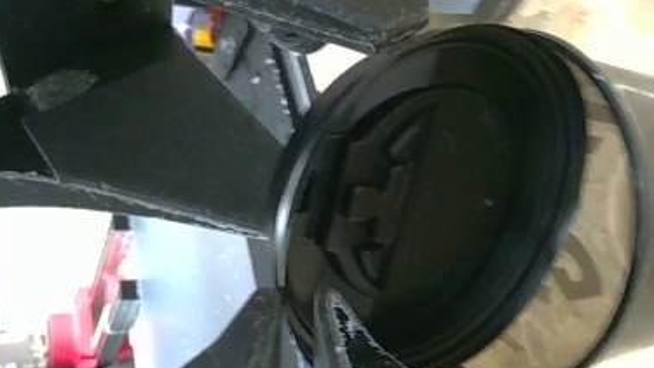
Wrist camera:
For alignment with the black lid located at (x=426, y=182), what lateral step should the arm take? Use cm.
I'd say 2.9 cm to the right.
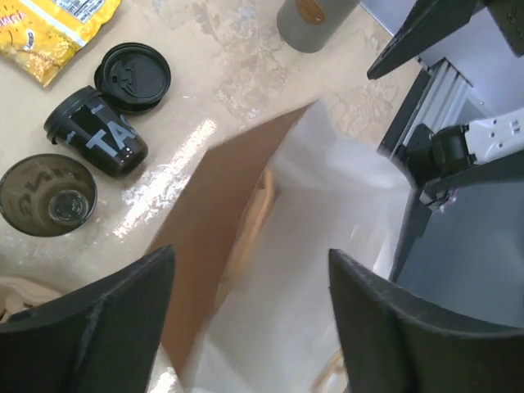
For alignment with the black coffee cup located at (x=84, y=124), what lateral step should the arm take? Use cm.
I'd say 20.2 cm to the left.
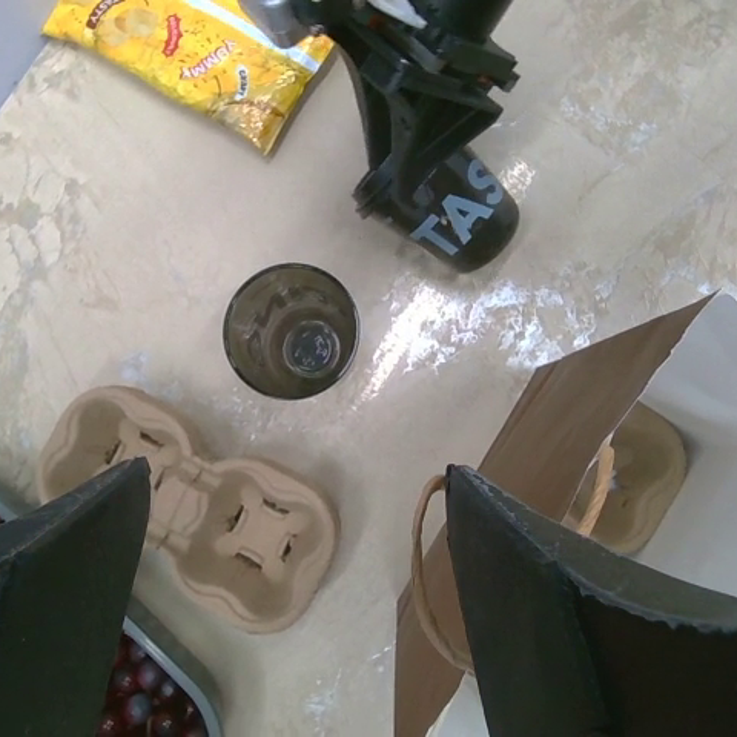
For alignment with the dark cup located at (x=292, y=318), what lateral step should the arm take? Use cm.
I'd say 1.8 cm to the left.
